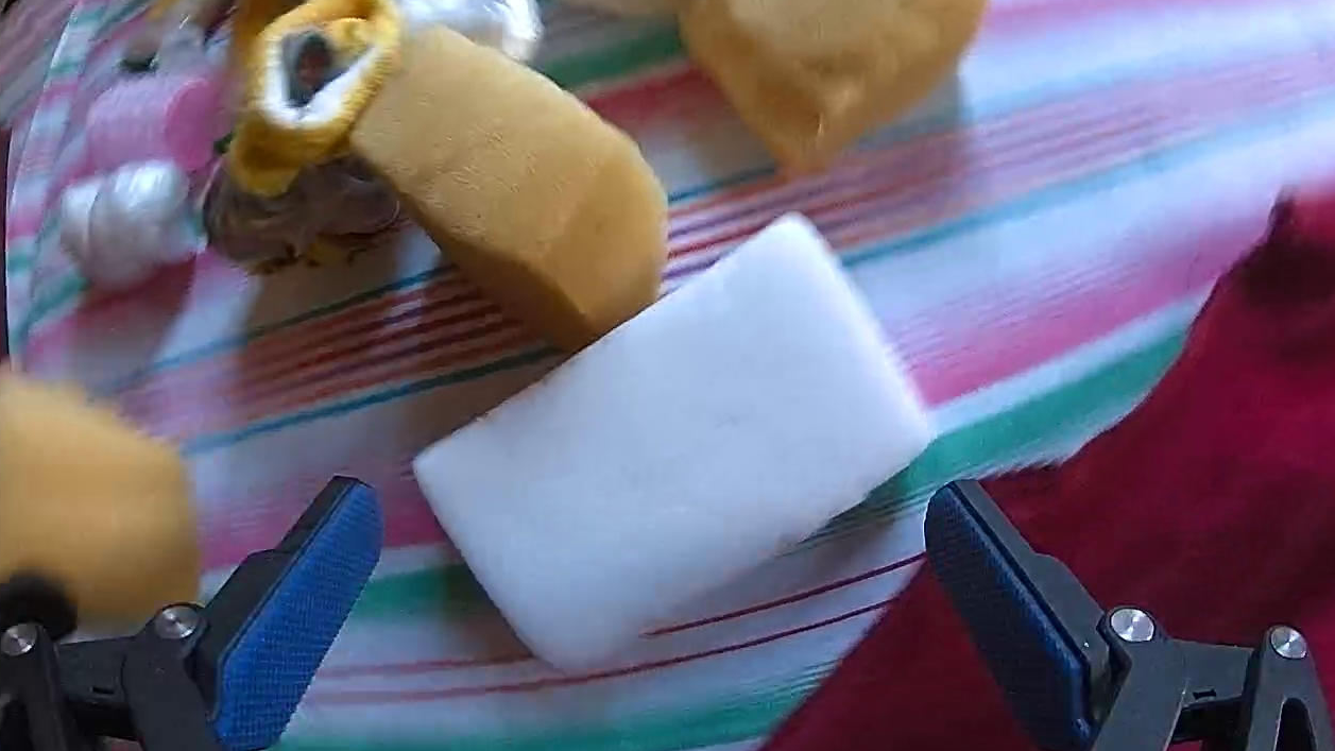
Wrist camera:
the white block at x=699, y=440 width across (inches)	2
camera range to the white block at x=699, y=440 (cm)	13
